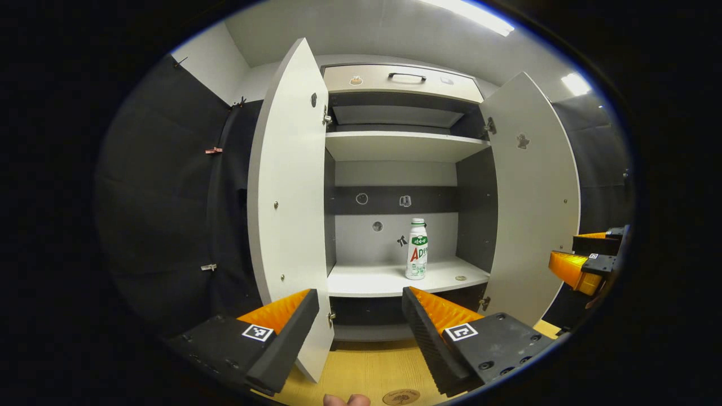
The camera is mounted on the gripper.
Tell me if the point at (x=250, y=186) is nearer to the camera than 30 cm. (Y/N) Answer: Y.
how far away is the point at (x=461, y=251) from the camera in this shot
I need it in cm. Answer: The image puts the point at (x=461, y=251) at a depth of 67 cm.
I want to know how far the point at (x=286, y=317) is from the point at (x=382, y=151). I need it in cm. Answer: The direct distance between the point at (x=286, y=317) and the point at (x=382, y=151) works out to 61 cm.
I'd like the distance from the camera to the point at (x=410, y=272). I need it in cm. Answer: The distance between the lens and the point at (x=410, y=272) is 51 cm.
Is the point at (x=382, y=151) farther from the camera than the point at (x=316, y=142)? (Y/N) Answer: Y.
Between the point at (x=381, y=325) and the point at (x=286, y=317), which is nearer the lens? Answer: Measured from the camera, the closer of the point at (x=286, y=317) and the point at (x=381, y=325) is the point at (x=286, y=317).
